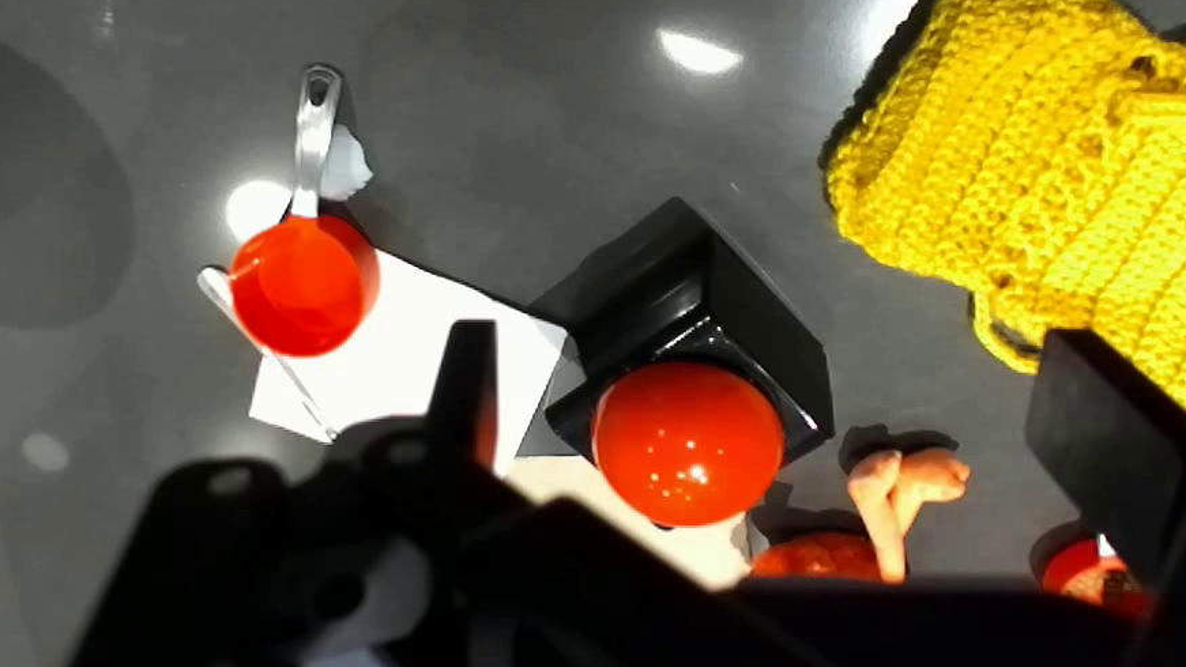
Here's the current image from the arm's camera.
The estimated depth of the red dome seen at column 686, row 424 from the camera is 43.3 cm.
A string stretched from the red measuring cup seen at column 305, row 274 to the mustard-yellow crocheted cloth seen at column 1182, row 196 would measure 41.4 cm.
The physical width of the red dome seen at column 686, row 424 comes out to 8.6 cm.
